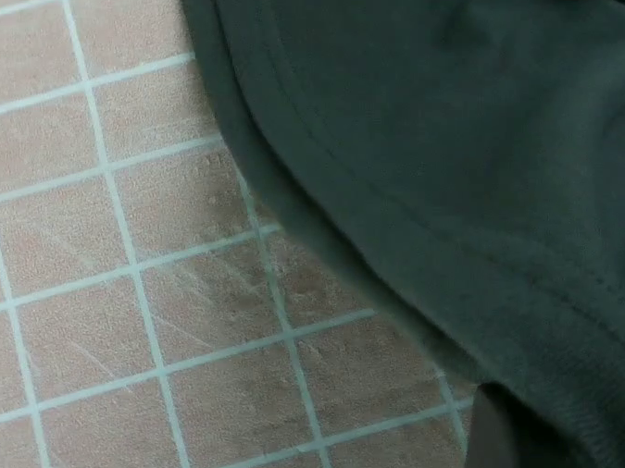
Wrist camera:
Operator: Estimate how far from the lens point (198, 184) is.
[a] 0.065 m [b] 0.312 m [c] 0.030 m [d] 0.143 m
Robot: [b] 0.312 m
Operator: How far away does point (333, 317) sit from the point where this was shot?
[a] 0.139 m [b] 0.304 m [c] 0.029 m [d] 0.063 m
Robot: [b] 0.304 m
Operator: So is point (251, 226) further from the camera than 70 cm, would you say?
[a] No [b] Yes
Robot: [a] No
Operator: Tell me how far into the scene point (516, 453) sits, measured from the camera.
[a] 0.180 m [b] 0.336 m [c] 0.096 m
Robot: [c] 0.096 m
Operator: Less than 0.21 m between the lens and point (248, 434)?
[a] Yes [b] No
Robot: [b] No
